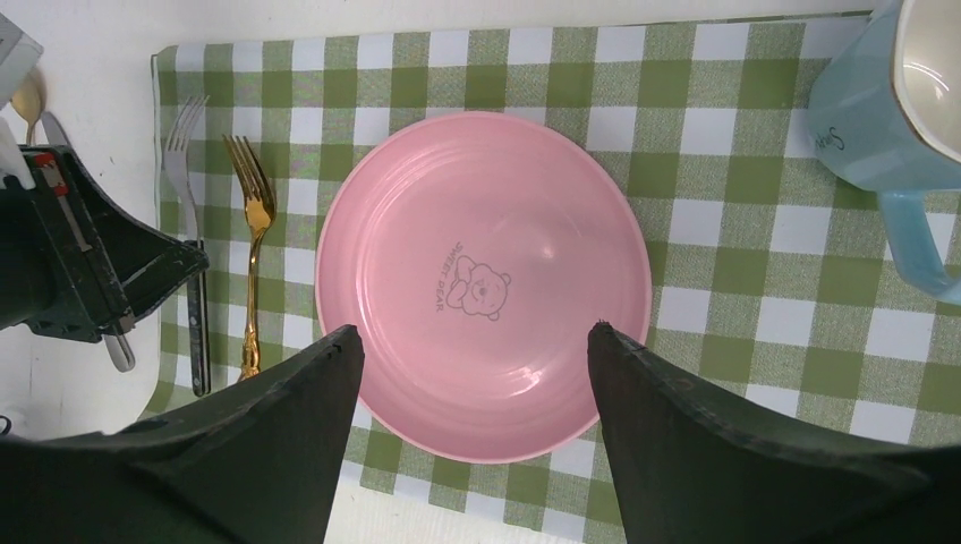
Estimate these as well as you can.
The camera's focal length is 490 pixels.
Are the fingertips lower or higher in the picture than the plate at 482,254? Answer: In the picture, the fingertips appear lower than the plate at 482,254.
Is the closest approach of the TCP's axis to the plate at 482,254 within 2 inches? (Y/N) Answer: N
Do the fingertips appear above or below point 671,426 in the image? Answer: In the image, the fingertips are above point 671,426.
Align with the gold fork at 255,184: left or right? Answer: Left, as far as I can tell.
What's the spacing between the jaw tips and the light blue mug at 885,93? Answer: 14.3 centimetres in a straight line.
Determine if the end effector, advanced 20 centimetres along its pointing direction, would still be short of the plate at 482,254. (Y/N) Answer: N
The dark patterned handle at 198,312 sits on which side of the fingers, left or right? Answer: It's left for the dark patterned handle at 198,312.
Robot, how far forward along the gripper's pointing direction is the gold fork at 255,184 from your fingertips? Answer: Looks like 18.6 centimetres.
